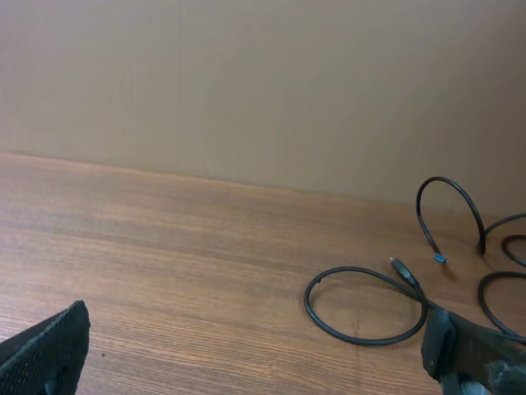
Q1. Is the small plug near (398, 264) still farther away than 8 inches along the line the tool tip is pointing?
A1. Yes.

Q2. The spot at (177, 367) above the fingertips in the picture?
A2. No.

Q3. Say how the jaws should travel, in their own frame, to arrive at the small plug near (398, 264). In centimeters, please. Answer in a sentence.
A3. Move the gripper 16.3 centimeters to the right, 18.2 centimeters down and 28.6 centimeters forward.

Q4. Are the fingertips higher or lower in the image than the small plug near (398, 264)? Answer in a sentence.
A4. In the image, the fingertips appear lower than the small plug near (398, 264).

